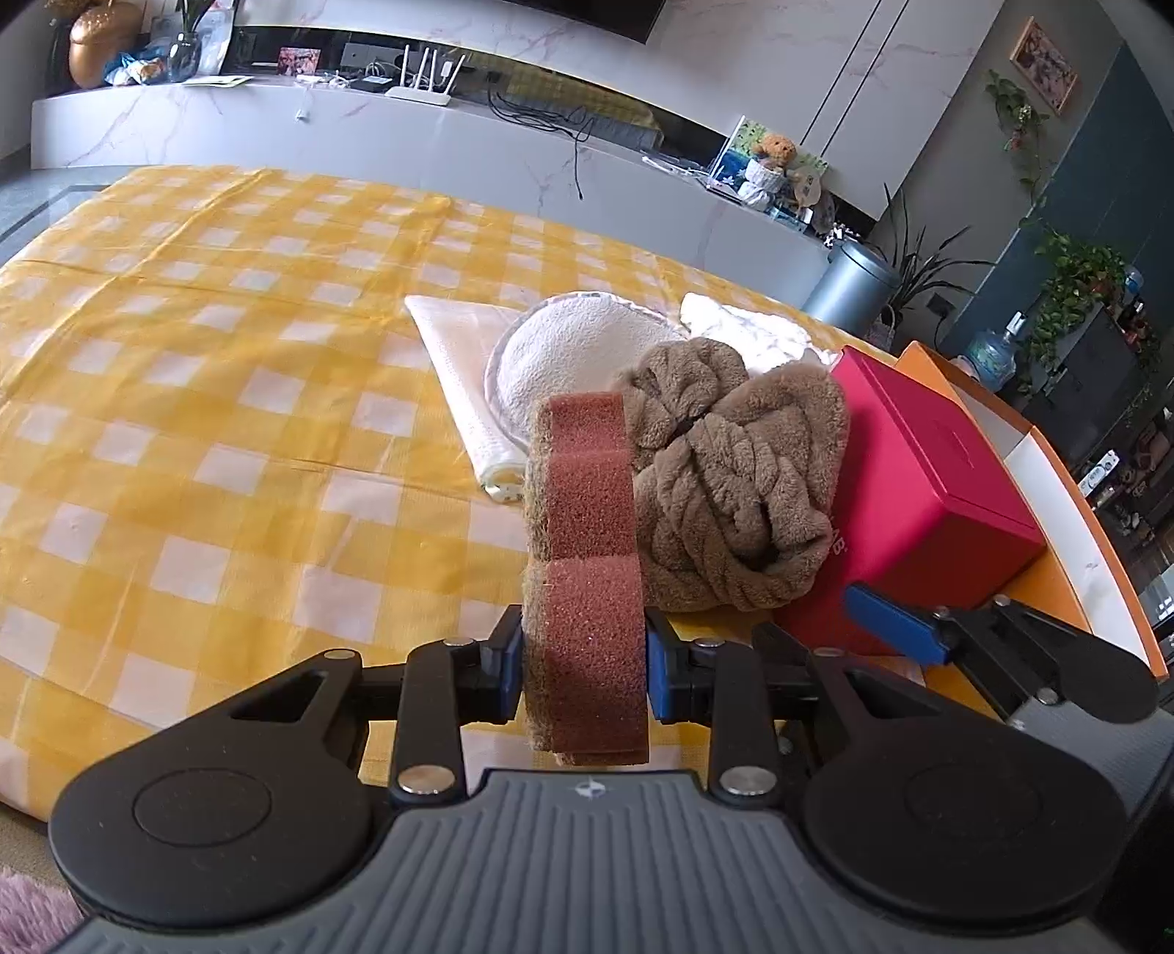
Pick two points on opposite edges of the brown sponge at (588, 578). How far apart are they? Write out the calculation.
Actual size ≈ 3.1 cm
Endpoints: (524, 581), (640, 577)
Apparent size = √((640 - 524)² + (581 - 577)²) = 116 px
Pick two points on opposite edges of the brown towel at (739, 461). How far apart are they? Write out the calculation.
Actual size ≈ 12.6 cm
Endpoints: (724, 344), (759, 608)
Apparent size = √((759 - 724)² + (608 - 344)²) = 266 px
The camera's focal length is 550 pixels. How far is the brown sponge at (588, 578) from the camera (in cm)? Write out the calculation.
Distance = focal length × actual size / apparent size = 550 × 3.1 / 116 = 14.7 cm
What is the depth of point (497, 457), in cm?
26.3
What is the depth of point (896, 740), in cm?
6.3
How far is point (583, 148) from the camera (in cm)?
143.0
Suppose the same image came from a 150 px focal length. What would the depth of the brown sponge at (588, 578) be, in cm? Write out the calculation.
Distance = focal length × actual size / apparent size = 150 × 3.1 / 116 = 4.0 cm
